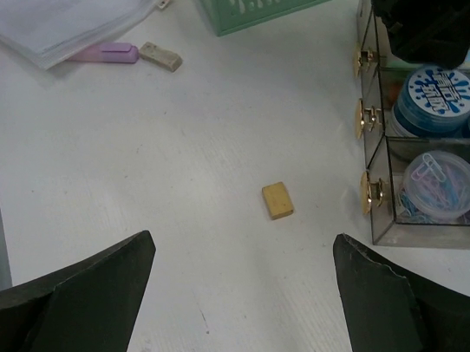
<question>Which side of the dirty beige eraser at [165, 58], left or right in the image, would need padding to protect it from a sideways knock against the small tan eraser at [277, 197]?</question>
<answer>Right</answer>
<question>If you crop this photo a little at a time from the bottom edge, which of the small tan eraser at [277, 197] or the dirty beige eraser at [165, 58] gets cut off first?</question>
<answer>The small tan eraser</answer>
<question>Would pushing the dirty beige eraser at [165, 58] toward the gripper mean moving it leftward in the camera's view?</question>
<answer>No</answer>
